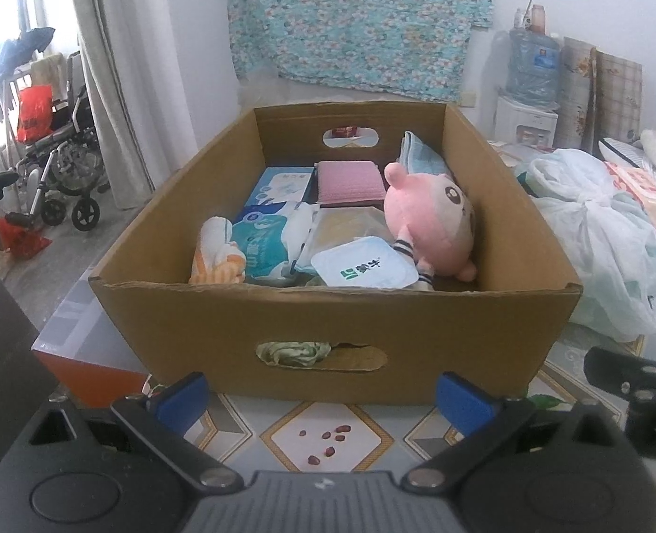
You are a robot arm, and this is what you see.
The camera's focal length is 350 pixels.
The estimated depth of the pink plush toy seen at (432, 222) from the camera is 279 millimeters.
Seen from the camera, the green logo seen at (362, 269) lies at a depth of 256 millimeters.
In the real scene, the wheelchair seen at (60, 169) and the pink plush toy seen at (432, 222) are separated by 1725 millimeters, point to point.
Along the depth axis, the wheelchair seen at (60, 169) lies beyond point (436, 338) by 1088 millimeters.
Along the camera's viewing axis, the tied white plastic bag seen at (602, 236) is 240 millimeters out.
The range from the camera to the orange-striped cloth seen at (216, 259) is 271 millimeters.
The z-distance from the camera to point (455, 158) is 398 millimeters.
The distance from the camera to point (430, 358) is 190 millimeters.
